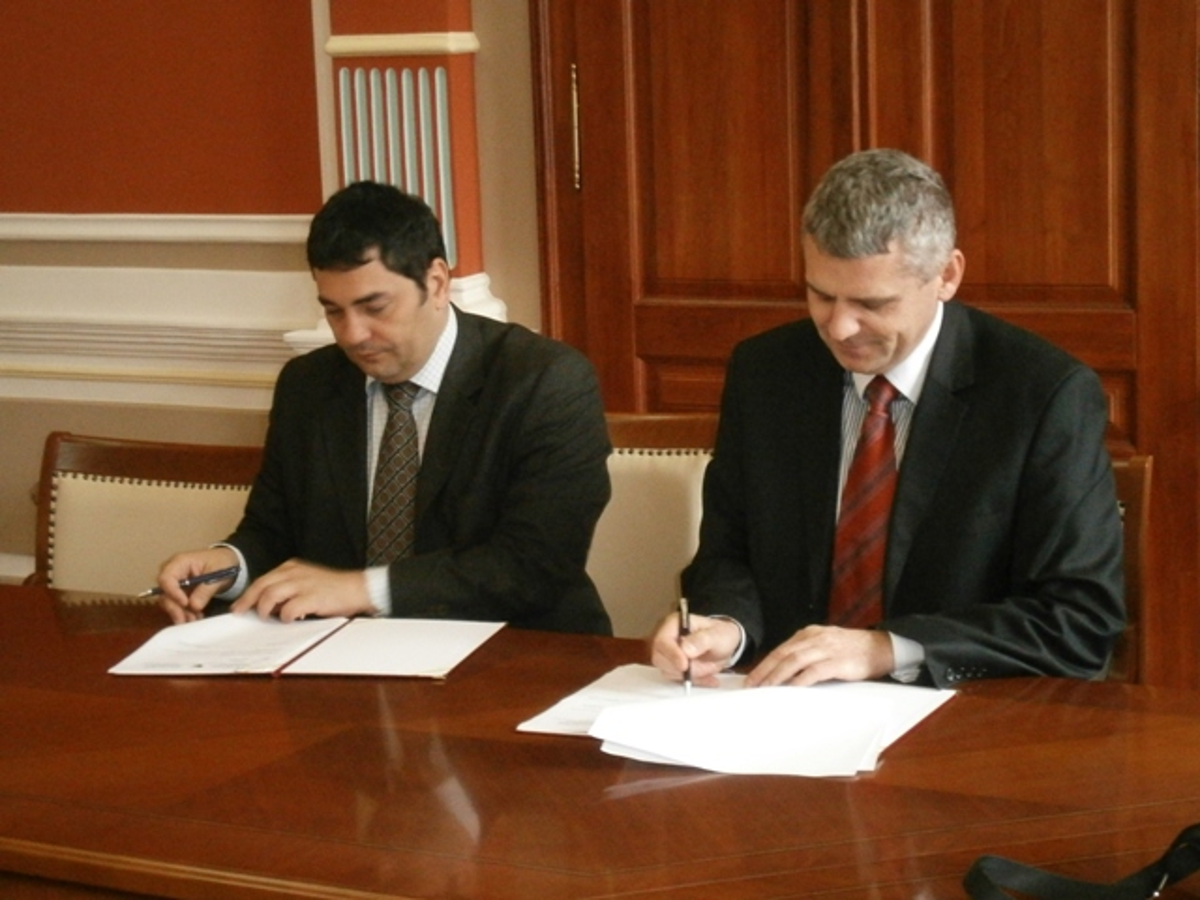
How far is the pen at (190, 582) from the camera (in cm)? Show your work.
Opposite edges: (138, 595), (238, 574)
Physical span across the line of sight ≈ 13.6 cm
Span in the image = √((238 − 138)² + (595 − 574)²) = 102 px
Focal length ≈ 2530 px
Depth = focal length × physical span ÷ span in the image = 2530 × 13.6 ÷ 102 = 337.3 cm
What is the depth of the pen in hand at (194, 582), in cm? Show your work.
Opposite edges: (140, 594), (238, 574)
Physical span across the line of sight ≈ 13.2 cm
Span in the image = √((238 − 140)² + (594 − 574)²) = 100 px
Depth = focal length × physical span ÷ span in the image = 2530 × 13.2 ÷ 100 = 334.0 cm
